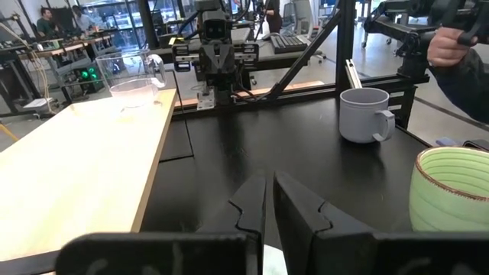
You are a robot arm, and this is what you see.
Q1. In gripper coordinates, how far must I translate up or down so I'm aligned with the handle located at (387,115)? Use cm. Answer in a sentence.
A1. The up/down offset of the handle located at (387,115) from the tool axis, in the gripper frame, is 4.9cm down.

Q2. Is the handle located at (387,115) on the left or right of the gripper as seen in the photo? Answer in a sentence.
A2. Relative to my fingers, the handle located at (387,115) is on my right.

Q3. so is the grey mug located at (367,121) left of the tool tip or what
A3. no

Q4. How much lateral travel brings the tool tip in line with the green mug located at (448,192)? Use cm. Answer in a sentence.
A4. The left-right offset of the green mug located at (448,192) with respect to the end effector is 17.1cm right.

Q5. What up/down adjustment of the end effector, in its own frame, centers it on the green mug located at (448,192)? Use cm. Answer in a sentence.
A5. On the wrist cam picture, the green mug located at (448,192) is away from where the fingers aim, vertically, by 6.3cm down.

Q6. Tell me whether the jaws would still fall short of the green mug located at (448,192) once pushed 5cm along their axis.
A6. yes

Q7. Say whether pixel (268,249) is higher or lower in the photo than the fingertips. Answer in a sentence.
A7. Pixel (268,249) is lower in the photo.

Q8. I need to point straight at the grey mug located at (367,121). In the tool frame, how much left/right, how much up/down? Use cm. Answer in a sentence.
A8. The alignment correction needed for the grey mug located at (367,121) in the gripper frame is 21.1cm right and 6.6cm down.

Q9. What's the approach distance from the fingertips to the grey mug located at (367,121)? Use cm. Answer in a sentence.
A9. In the pointing direction, the distance still to close between the jaws and the grey mug located at (367,121) is 34.0cm.

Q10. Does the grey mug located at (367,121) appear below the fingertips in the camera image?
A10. No.

